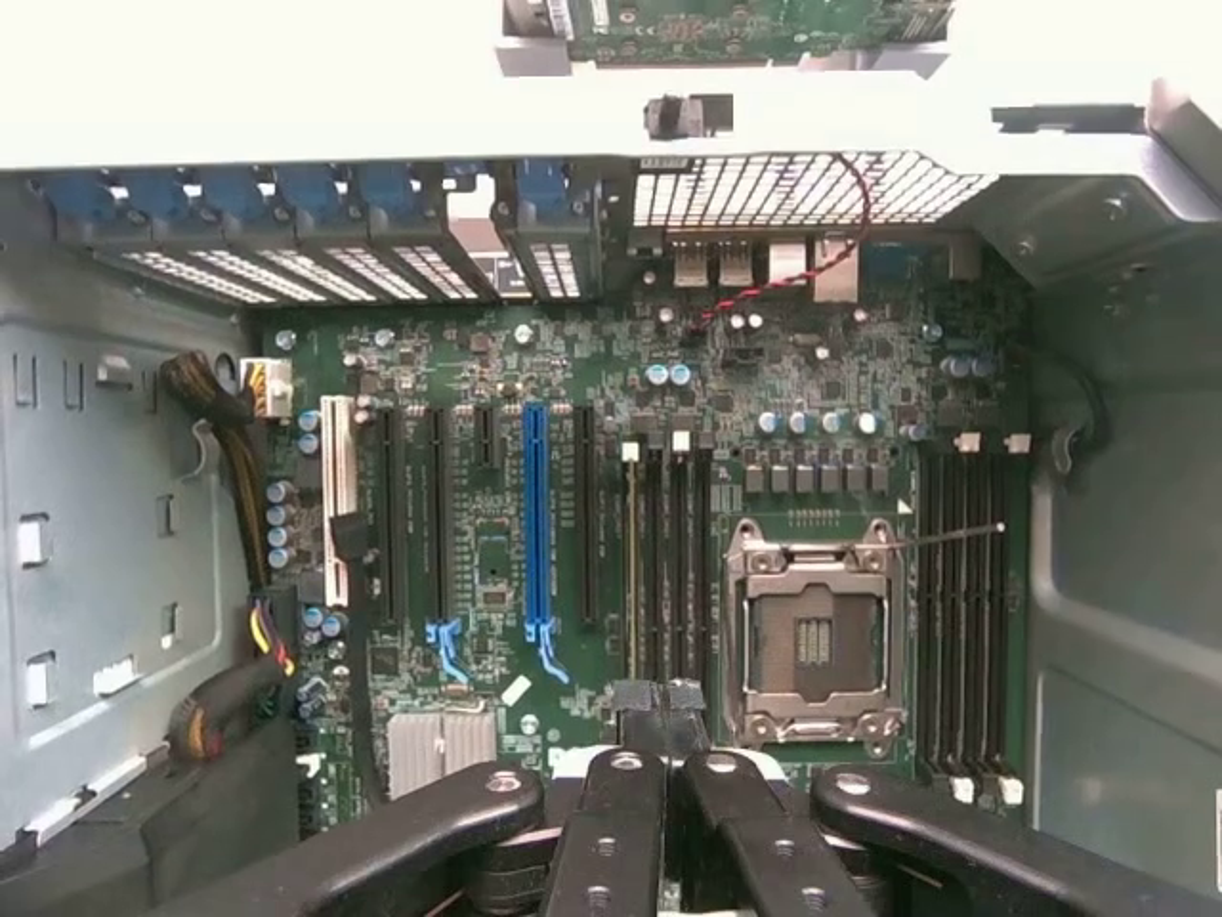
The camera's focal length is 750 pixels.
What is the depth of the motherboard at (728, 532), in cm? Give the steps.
Actual span ≈ 32.1 cm
Endpoints: (267, 548), (1023, 523)
Span in the image = sqrt((1023 - 267)^2 + (548 - 523)^2) = 756 px
Distance = focal length * actual span / span in the image = 750 * 32.1 / 756 = 31.8 cm
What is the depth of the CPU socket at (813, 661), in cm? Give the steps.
Actual span ≈ 8.4 cm
Endpoints: (813, 543), (813, 740)
Span in the image = 740 - 543 = 197 px
Distance = focal length * actual span / span in the image = 750 * 8.4 / 197 = 32.0 cm
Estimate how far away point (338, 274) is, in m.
0.256
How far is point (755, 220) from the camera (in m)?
0.271
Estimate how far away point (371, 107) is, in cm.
16.3
